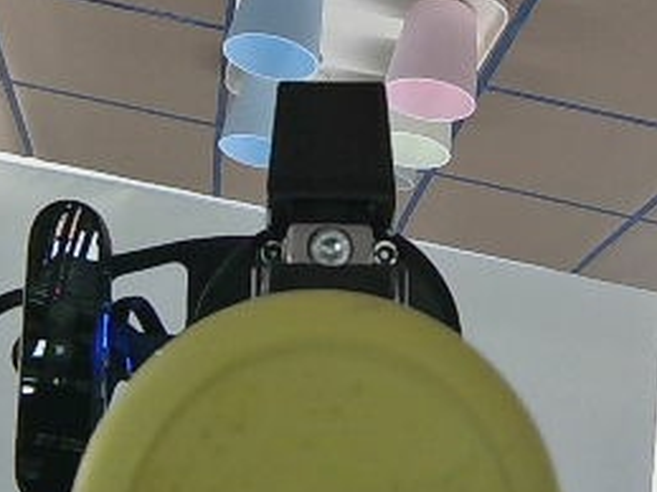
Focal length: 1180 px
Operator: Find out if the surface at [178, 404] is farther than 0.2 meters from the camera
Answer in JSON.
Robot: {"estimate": false}
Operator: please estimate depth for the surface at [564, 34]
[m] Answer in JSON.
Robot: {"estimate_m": 0.965}
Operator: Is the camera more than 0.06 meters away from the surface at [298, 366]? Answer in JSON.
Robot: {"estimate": true}
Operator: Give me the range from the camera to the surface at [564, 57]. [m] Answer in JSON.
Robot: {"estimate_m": 1.004}
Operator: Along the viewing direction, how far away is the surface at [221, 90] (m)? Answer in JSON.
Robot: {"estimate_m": 1.195}
